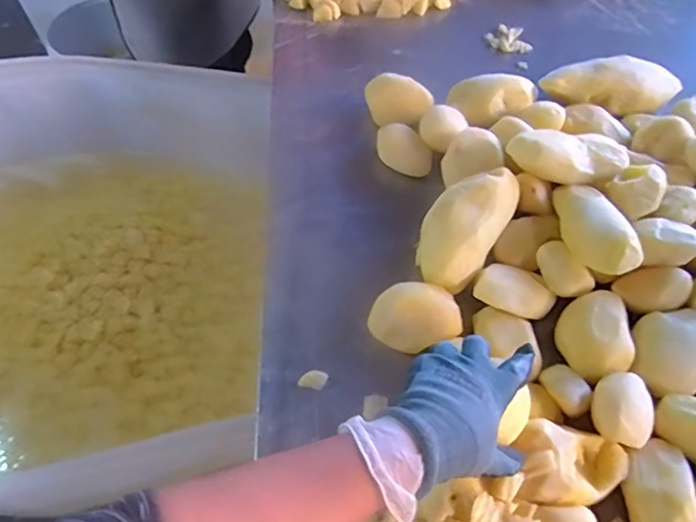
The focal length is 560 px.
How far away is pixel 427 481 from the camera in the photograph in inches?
14.13

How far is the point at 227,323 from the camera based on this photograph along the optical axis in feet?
3.26

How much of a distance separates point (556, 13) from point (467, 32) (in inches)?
6.21

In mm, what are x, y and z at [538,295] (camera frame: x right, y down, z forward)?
(186, 34, 545)

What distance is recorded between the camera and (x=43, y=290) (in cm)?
99.4

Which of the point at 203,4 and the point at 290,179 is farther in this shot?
the point at 203,4

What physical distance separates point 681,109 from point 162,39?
891 mm

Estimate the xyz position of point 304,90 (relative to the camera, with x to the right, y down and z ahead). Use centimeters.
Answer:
(-5.8, -22.9, 75.4)

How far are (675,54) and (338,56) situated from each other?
1.626 feet

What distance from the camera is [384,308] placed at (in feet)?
1.76

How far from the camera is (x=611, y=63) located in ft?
2.29

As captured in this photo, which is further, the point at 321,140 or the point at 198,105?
the point at 198,105

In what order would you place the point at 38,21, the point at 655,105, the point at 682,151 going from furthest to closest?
1. the point at 38,21
2. the point at 655,105
3. the point at 682,151

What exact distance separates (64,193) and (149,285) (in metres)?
0.30

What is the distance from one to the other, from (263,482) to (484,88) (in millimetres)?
532

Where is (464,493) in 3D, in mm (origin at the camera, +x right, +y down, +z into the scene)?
(91, 182, 438)

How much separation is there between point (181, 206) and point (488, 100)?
66.4cm

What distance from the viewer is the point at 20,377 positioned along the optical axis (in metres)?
0.93

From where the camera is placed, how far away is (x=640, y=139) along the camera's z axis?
658mm

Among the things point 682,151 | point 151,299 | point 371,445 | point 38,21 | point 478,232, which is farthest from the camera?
point 38,21

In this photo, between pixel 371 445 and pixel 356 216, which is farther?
pixel 356 216

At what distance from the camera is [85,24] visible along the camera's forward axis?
5.037ft

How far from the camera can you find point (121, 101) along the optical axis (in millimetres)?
1084
